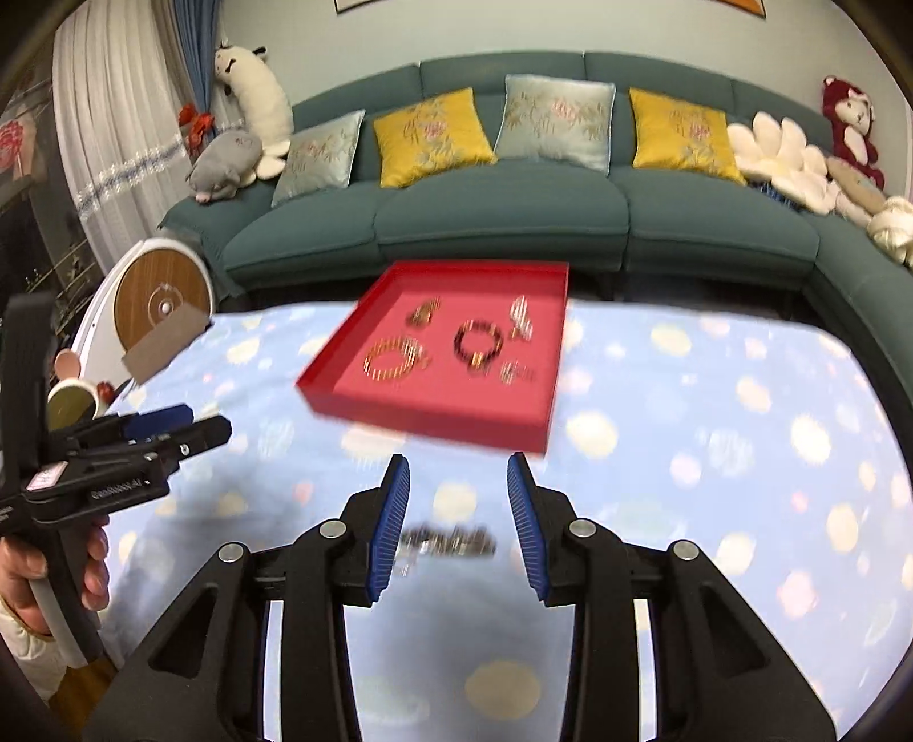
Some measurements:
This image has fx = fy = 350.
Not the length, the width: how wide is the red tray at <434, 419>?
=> That'd be about 0.249 meters.
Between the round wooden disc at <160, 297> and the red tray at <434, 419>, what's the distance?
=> Roughly 1.250 meters.
